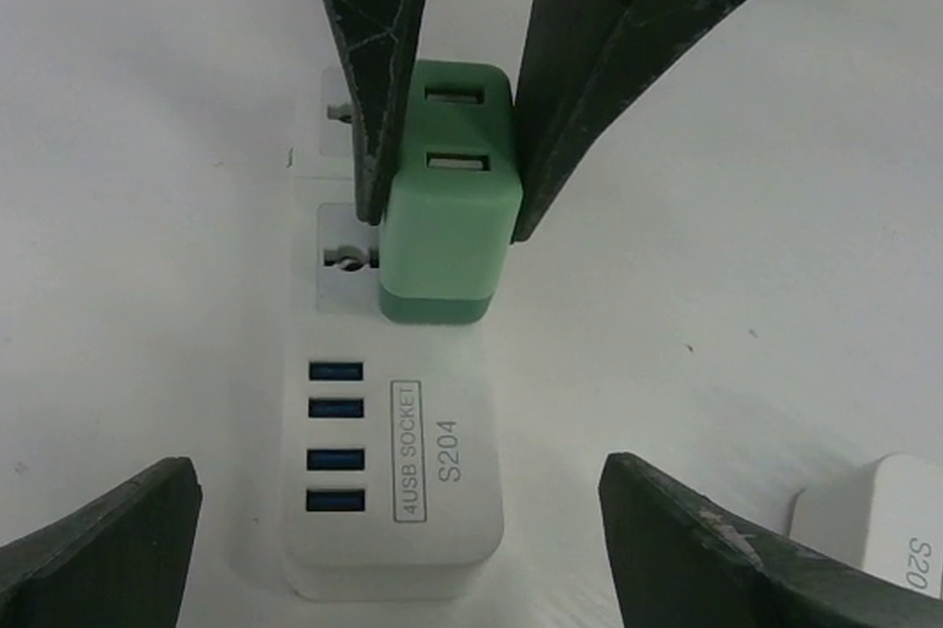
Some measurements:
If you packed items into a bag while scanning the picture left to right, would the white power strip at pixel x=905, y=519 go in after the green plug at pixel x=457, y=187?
yes
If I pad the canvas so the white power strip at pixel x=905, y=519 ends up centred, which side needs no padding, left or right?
left
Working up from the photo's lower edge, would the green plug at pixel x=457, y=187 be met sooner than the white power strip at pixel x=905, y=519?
no
